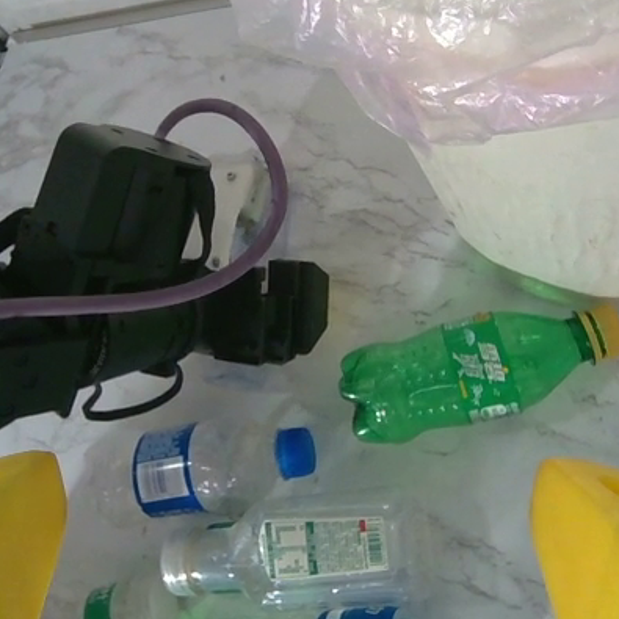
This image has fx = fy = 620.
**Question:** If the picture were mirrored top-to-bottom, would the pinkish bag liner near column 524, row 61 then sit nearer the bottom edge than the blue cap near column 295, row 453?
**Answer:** yes

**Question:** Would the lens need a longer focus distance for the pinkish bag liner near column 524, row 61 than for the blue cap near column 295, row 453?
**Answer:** no

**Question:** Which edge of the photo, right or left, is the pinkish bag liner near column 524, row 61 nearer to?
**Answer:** right

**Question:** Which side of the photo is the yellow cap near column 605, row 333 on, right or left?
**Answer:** right

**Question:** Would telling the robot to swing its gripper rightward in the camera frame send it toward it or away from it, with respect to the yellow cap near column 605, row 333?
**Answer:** toward it

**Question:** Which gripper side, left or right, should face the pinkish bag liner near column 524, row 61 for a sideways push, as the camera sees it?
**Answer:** right

